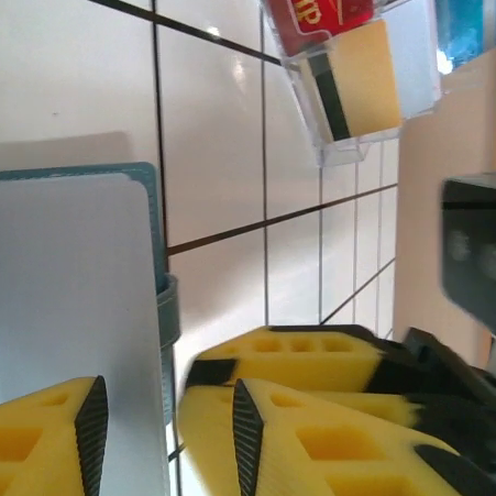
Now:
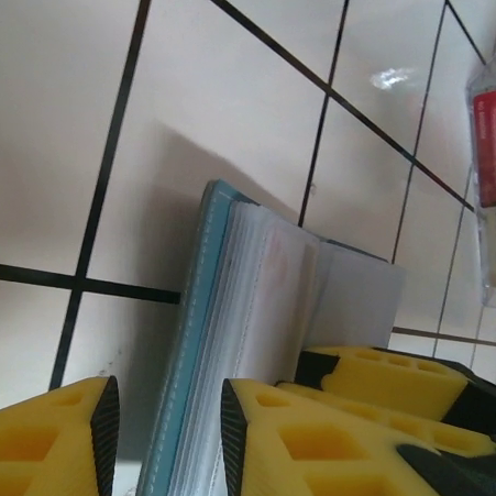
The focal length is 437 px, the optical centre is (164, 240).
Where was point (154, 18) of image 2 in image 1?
out of view
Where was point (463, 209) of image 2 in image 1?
[264, 65]
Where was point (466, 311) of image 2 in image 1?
[302, 176]
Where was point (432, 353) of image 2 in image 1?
[264, 243]
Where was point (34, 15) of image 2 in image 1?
out of view
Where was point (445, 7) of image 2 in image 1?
out of view
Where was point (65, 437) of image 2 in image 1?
on the gripper
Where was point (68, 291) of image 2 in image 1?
out of view
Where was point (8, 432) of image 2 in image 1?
on the gripper
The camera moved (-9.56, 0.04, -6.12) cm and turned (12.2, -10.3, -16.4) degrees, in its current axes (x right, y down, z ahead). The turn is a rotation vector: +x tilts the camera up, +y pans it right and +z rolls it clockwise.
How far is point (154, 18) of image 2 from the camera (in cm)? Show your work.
Match in image 1: out of view, so can't triangulate
Estimated depth ≈ 12.9 cm
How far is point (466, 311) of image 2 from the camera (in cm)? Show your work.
Match in image 1: (302, 176)
Lens distortion: too large to triangulate
Estimated depth ≈ 35.1 cm
